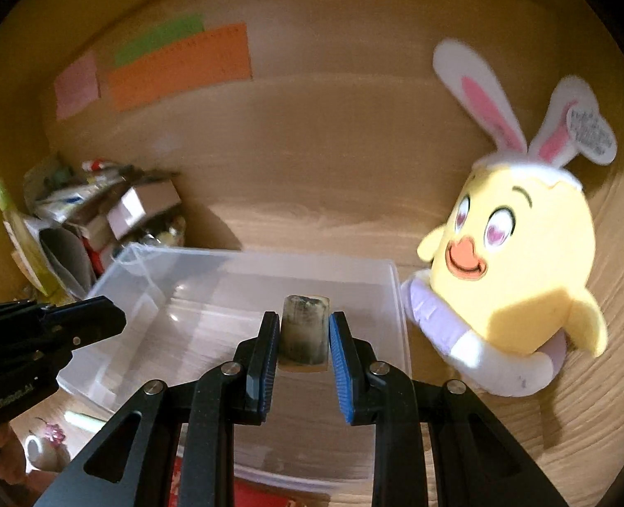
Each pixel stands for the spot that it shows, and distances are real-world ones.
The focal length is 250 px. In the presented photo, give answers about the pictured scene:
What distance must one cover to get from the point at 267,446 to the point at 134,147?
0.369 metres

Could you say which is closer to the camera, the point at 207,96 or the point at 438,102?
the point at 438,102

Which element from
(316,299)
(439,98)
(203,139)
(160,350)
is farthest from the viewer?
(203,139)

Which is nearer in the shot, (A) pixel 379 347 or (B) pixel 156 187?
(A) pixel 379 347

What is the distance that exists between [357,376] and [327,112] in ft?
0.717

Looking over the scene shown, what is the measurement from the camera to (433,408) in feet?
0.206

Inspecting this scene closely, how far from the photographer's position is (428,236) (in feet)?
0.853

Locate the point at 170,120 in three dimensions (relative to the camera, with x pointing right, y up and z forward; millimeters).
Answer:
(-162, 156, 232)

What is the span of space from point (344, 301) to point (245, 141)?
18.8 centimetres

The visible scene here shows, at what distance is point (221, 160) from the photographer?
10.16 inches

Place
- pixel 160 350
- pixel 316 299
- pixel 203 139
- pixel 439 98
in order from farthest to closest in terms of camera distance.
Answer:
pixel 203 139 → pixel 160 350 → pixel 439 98 → pixel 316 299

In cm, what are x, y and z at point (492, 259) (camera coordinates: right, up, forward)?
(11.5, -0.3, 13.2)

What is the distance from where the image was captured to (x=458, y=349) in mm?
129

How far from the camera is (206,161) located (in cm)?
26.1

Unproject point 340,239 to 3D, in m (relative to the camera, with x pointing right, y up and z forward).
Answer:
(0.033, 0.016, 0.295)

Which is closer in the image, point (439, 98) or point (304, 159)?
point (439, 98)

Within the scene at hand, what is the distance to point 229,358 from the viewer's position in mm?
208

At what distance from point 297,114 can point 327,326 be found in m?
0.194

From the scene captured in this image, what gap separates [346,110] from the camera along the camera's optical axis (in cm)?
20.6

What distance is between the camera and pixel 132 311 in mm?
213

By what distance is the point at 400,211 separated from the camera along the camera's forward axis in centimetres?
25.9

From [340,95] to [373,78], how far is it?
0.113ft

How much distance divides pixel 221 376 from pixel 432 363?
0.649 ft
